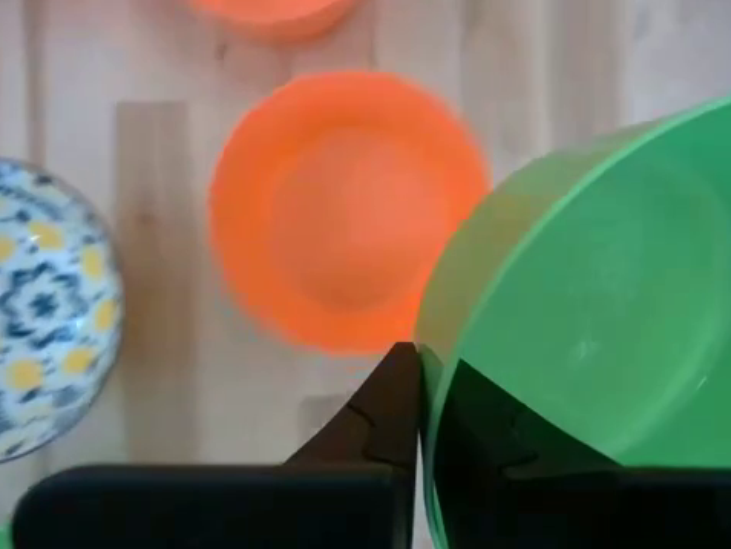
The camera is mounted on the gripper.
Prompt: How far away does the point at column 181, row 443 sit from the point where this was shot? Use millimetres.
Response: 248 millimetres

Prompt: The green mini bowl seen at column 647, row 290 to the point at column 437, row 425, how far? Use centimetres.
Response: 8.7 centimetres

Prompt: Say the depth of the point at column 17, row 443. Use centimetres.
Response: 19.5 centimetres

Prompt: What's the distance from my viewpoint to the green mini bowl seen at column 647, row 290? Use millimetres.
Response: 134 millimetres

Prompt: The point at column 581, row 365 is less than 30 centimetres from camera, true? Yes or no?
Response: Yes

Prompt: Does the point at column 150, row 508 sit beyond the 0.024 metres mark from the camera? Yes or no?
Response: Yes

